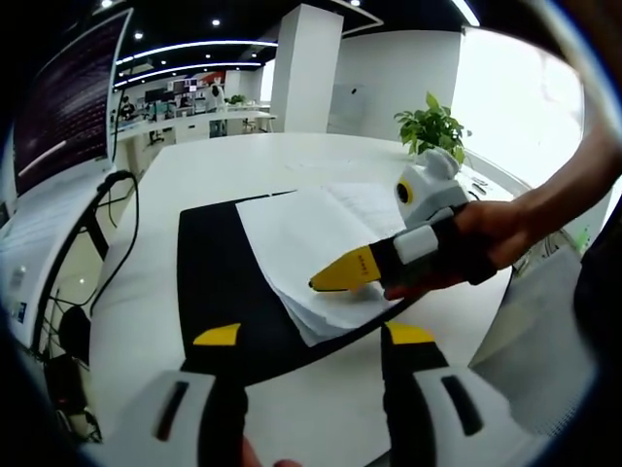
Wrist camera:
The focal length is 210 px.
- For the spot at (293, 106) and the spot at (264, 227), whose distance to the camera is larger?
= spot at (293, 106)
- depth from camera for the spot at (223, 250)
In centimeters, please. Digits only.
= 26.6
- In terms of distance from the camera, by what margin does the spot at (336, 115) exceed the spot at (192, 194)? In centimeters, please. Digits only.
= 284.1
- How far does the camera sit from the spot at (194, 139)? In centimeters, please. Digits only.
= 178.7
